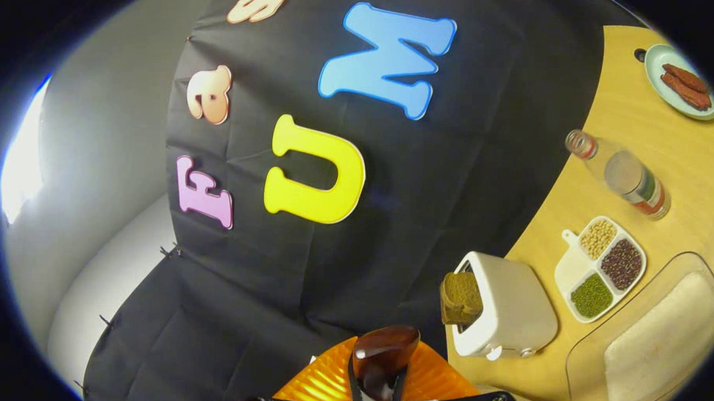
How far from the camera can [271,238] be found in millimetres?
841

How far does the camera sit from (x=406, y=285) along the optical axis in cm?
78.4

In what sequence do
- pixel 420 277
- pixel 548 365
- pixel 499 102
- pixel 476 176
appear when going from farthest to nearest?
pixel 420 277, pixel 476 176, pixel 499 102, pixel 548 365

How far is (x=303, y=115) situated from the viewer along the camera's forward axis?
662 millimetres

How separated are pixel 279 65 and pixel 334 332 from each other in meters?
1.084

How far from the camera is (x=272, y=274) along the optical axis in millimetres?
882

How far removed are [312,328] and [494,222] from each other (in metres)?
0.794

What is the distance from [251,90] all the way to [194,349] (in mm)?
1270

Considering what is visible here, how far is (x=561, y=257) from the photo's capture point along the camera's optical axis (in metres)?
0.364

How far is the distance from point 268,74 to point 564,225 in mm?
882

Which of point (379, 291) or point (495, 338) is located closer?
point (495, 338)

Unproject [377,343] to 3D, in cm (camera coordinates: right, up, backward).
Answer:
(0.8, -6.7, -8.9)

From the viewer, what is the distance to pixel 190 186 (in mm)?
829

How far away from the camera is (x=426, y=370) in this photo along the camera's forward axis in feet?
0.274

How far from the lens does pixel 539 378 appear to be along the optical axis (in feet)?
0.812

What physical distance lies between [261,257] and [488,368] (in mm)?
853

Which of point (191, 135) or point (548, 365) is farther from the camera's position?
point (191, 135)

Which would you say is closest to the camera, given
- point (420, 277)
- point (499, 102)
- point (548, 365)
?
point (548, 365)

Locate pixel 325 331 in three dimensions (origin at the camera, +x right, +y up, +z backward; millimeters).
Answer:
(-134, -582, -869)

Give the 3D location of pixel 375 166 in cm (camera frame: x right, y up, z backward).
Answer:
(5.0, 10.5, -67.7)

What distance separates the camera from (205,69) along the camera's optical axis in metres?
0.668

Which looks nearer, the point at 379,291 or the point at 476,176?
the point at 476,176

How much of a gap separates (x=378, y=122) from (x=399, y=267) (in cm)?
50.5
